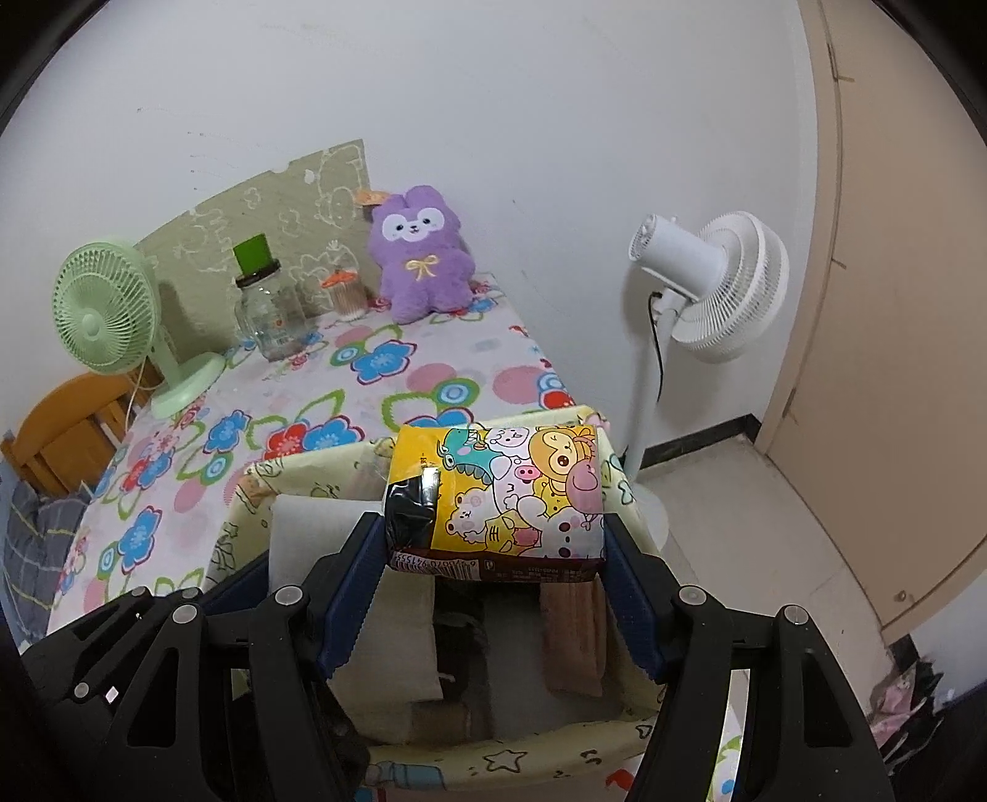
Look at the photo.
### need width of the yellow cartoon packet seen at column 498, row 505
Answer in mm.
48 millimeters

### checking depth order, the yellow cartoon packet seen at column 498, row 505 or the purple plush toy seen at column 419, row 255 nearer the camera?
the yellow cartoon packet

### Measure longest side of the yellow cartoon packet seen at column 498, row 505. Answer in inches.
2.7 inches

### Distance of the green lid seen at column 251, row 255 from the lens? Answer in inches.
15.9 inches

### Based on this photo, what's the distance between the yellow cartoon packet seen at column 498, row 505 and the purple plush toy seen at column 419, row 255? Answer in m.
0.450 meters

